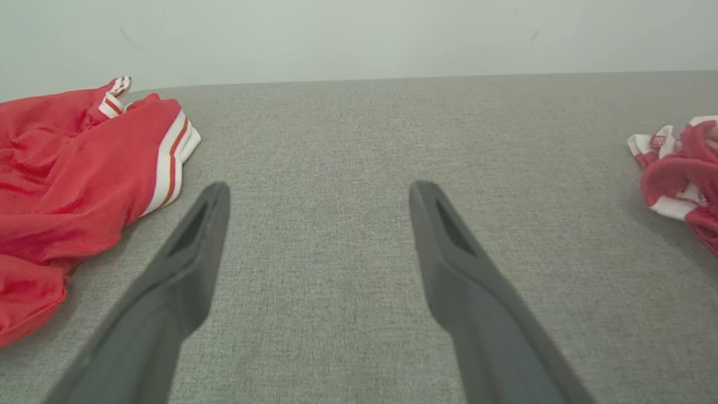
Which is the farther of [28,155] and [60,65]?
[60,65]

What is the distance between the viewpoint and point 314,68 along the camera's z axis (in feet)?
2.175

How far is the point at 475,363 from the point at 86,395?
59 millimetres

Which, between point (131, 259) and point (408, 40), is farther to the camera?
point (408, 40)

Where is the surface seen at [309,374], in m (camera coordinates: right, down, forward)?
(-0.024, 0.081, 0.212)

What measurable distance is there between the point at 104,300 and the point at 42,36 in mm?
579

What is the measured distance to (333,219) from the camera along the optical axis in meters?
0.287

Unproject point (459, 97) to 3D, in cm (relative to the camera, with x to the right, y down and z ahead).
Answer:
(9.5, -10.1, 43.9)

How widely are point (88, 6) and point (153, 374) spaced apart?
2.296 feet

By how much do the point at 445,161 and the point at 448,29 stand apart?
386 mm

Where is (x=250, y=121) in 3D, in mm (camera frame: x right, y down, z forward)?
(-100, -73, 401)

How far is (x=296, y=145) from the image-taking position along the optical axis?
0.357 m

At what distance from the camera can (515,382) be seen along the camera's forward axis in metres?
0.067

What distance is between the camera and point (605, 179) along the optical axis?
0.318m

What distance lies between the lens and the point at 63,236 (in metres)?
0.236

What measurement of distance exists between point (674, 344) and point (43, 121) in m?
0.441

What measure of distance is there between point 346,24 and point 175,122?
1.184ft

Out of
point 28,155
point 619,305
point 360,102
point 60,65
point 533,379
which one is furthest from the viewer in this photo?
point 60,65

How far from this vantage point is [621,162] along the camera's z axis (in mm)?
336

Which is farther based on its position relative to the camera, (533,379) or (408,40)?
(408,40)

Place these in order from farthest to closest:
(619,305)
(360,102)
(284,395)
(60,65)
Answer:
(60,65), (360,102), (619,305), (284,395)

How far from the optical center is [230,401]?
0.664 feet

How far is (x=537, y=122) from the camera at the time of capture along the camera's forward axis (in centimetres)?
38.4
